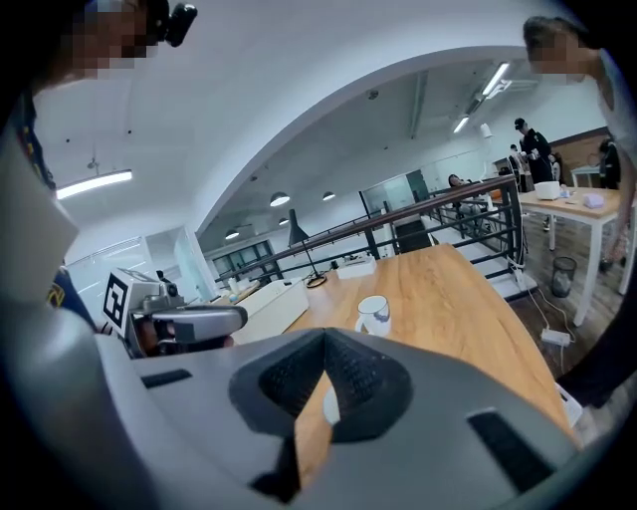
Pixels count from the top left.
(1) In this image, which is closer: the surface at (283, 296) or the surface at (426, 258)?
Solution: the surface at (283, 296)
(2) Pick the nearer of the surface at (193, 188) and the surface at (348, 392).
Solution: the surface at (348, 392)
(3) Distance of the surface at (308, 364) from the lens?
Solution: about 84 mm
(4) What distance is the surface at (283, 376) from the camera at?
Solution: about 61 mm
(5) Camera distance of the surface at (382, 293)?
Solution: about 548 mm
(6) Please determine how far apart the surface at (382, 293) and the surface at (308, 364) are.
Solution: about 526 mm
